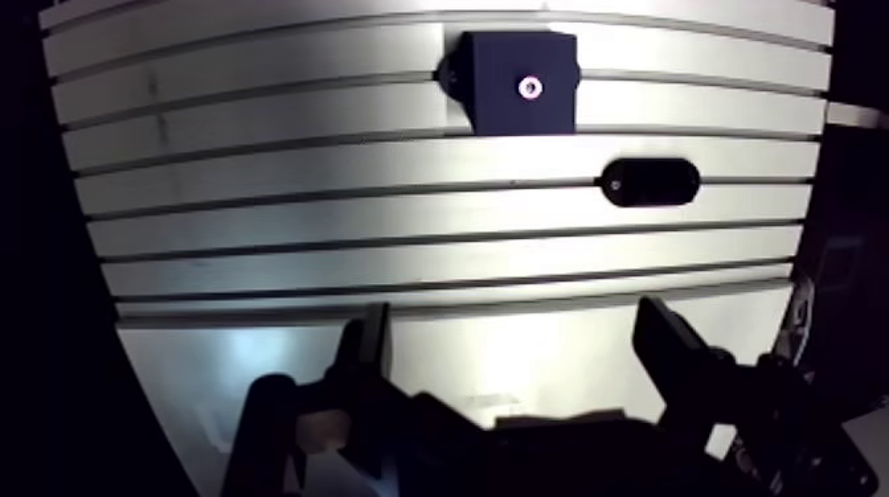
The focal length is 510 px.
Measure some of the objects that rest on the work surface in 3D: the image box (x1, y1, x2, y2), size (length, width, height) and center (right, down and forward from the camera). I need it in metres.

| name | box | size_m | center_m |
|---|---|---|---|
| dark blue box | [439, 32, 581, 136] | [0.093, 0.073, 0.077] | [0.047, -0.129, 0.368] |
| black oval object | [601, 157, 701, 208] | [0.098, 0.041, 0.028] | [0.192, -0.061, 0.439] |

